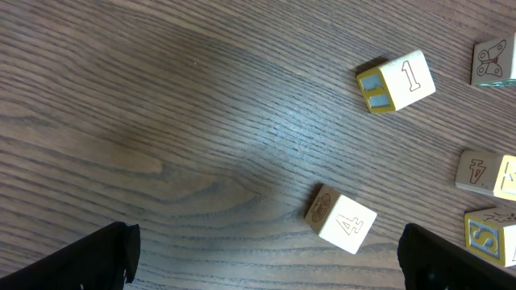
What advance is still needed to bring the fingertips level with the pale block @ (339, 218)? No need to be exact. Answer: That'd be 6 cm.
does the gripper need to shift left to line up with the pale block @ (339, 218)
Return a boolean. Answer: false
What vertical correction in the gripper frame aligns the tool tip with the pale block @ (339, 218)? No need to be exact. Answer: The gripper should go 4 cm down.
